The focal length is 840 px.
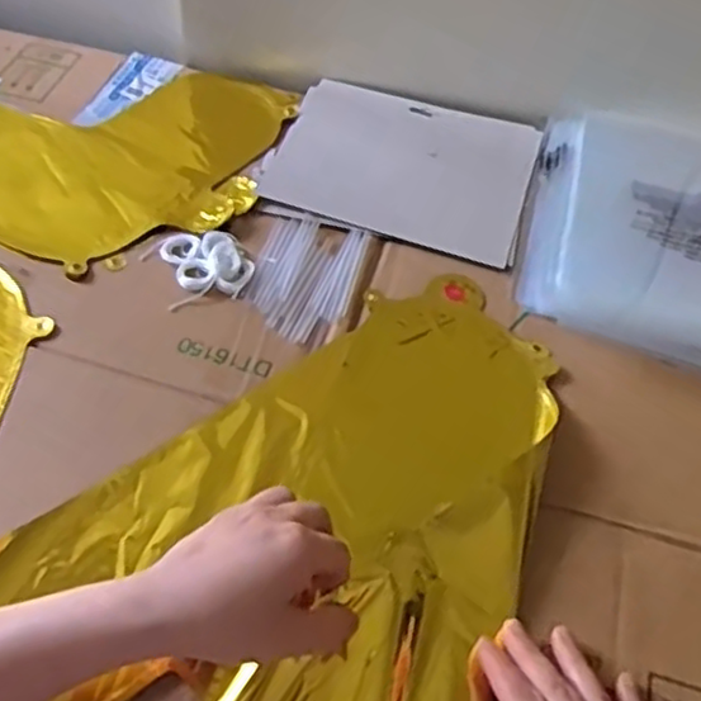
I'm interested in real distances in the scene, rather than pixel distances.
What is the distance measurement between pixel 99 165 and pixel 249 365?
0.228 metres

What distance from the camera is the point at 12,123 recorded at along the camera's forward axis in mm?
657

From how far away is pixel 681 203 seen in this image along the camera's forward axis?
64.7cm

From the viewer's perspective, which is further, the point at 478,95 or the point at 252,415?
the point at 478,95

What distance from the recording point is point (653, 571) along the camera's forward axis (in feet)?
1.591

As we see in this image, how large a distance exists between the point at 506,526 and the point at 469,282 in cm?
19.2

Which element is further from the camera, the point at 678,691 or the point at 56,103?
the point at 56,103

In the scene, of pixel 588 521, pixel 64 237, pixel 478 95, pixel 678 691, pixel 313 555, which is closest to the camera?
pixel 313 555

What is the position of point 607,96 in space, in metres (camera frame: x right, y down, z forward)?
(0.215, -0.214, 0.713)

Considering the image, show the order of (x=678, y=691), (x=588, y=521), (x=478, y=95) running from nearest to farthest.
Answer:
(x=678, y=691)
(x=588, y=521)
(x=478, y=95)

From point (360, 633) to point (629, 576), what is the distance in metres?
0.153

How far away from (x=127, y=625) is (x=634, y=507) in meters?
0.300

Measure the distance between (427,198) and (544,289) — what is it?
0.387 ft

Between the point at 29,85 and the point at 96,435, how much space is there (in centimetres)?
37.3

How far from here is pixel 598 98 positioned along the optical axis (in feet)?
2.353

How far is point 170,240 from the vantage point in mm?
598

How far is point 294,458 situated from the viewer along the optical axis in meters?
0.504

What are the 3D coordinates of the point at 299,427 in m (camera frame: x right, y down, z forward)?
(-0.032, 0.046, 0.514)

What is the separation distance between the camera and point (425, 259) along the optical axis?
614mm

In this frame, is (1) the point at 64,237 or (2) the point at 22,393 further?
(1) the point at 64,237

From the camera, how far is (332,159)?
65.9 cm

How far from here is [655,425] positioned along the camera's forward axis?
547 millimetres

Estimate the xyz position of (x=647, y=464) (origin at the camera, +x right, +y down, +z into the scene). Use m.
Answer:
(0.176, 0.067, 0.530)
